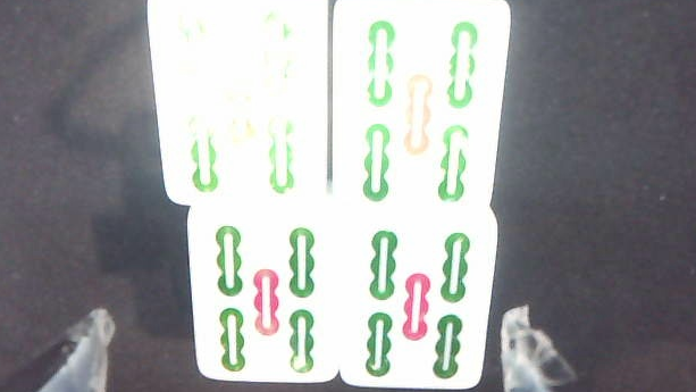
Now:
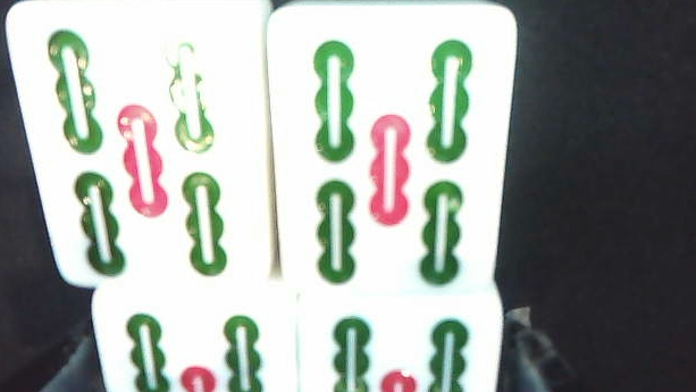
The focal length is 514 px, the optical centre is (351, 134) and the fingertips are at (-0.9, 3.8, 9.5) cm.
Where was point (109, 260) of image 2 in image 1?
[207, 182]
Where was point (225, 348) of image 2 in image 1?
[289, 253]
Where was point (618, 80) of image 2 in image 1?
[582, 60]
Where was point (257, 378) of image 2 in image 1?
[310, 278]
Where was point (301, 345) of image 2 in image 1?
[346, 251]
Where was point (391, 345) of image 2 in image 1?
[414, 252]
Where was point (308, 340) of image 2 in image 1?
[351, 246]
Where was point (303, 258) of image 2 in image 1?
[353, 181]
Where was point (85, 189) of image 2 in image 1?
[197, 125]
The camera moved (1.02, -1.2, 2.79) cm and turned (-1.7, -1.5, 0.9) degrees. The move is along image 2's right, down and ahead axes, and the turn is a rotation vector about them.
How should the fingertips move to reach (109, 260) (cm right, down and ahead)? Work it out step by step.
In image 1: (207, 182)
Lens distortion: small
Without the rotation = (207, 182) rotated by (1.7, 1.5, -0.9) degrees = (222, 169)
Parallax in x = 222 - 109 = 113 px
Pixels from centre = 222 - 351 = -129 px
Depth = (focal length * move right - pixels from centre * move ahead) / parallax = (514 * 1.02 - (-129) * 2.79) / 113 = (524.28 - (-359.91)) / 113 = 884.19 / 113 = 7.8 cm
Right of the camera = (x - centre x) * depth / focal length = (109 - 351) * 7.8 / 514 = -3.7 cm
Down from the camera = (y - centre y) * depth / focal length = (260 - 134) * 7.8 / 514 = 1.9 cm
Offset = (right, down, depth) - fingertips = (-3.7, 1.9, 7.8) - (-0.9, 3.8, 9.5) = (-2.8, -1.9, -1.7) cm
Would closing now pinch that exact spot? no
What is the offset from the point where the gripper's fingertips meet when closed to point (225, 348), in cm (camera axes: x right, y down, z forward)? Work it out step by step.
In image 1: (289, 253)
Lens distortion: small
Without the rotation = (289, 253) rotated by (1.7, 1.5, -0.9) degrees = (305, 238)
Parallax in y = 238 - 348 = -110 px
Pixels from centre = 238 - 134 = 104 px
Depth = (focal length * move down - pixels from centre * move ahead) / parallax = (514 * (-1.2) - 104 * 2.79) / (-110) = (-616.8 - 290.16) / (-110) = -906.96 / (-110) = 8.2 cm
Right of the camera = (x - centre x) * depth / focal length = (225 - 351) * 8.2 / 514 = -2.0 cm
Down from the camera = (y - centre y) * depth / focal length = (348 - 134) * 8.2 / 514 = 3.4 cm
Offset = (right, down, depth) - fingertips = (-2.0, 3.4, 8.2) - (-0.9, 3.8, 9.5) = (-1.1, -0.4, -1.3) cm
Would closing now pinch that exact spot? yes
